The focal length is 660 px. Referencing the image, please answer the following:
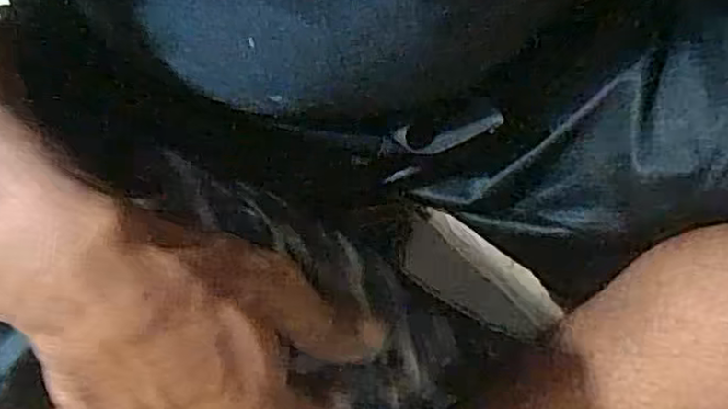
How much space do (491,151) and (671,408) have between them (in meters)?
0.155

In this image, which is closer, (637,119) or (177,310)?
(177,310)

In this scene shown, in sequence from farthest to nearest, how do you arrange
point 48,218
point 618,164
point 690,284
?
point 618,164 > point 690,284 > point 48,218

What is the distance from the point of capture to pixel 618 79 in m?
0.377

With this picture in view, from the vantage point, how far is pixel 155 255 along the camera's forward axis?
0.706ft

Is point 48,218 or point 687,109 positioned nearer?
point 48,218

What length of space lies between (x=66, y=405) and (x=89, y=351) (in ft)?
0.107

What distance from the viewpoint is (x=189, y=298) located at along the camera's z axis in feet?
0.717

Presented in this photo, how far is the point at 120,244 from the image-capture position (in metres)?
0.210

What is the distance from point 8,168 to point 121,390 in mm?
86

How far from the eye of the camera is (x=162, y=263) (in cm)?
21.6

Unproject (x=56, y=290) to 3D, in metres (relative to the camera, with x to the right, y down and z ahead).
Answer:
(-0.101, 0.029, 0.205)

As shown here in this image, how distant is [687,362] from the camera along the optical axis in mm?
346

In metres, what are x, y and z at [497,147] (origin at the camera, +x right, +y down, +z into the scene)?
(0.073, -0.034, 0.407)

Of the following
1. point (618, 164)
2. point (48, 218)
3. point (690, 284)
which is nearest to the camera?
point (48, 218)

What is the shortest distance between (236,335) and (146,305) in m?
0.034

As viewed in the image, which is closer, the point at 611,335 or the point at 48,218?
the point at 48,218

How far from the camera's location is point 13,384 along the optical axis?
0.309m

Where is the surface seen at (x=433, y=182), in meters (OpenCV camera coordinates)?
(0.039, -0.015, 0.435)

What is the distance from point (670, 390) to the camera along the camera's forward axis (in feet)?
1.146

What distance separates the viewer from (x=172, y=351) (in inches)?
8.47

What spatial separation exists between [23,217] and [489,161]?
282 mm

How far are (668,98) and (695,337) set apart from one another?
119mm
